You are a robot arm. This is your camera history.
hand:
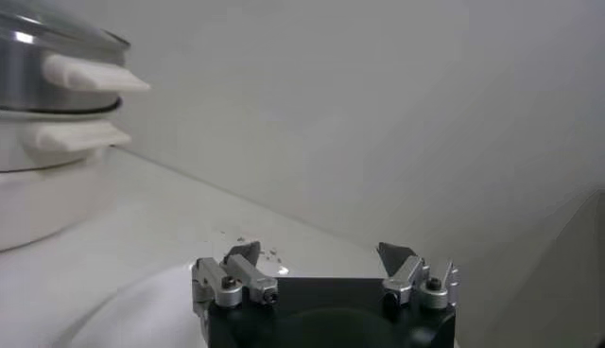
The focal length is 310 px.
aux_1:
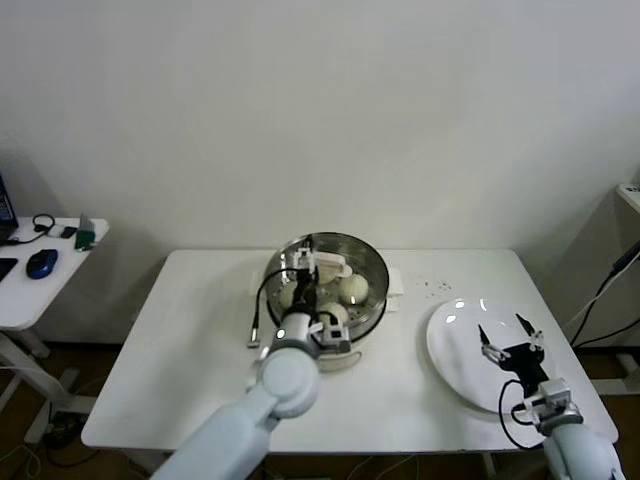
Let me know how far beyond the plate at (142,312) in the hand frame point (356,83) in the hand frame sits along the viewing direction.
about 10.7 inches
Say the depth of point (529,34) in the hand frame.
about 19.4 inches
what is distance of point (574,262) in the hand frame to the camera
about 22.5 inches
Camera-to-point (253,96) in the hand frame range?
about 22.7 inches
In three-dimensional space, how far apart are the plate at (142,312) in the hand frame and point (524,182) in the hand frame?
about 24.2 inches
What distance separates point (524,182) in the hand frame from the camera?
about 21.6 inches
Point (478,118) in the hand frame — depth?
about 21.0 inches
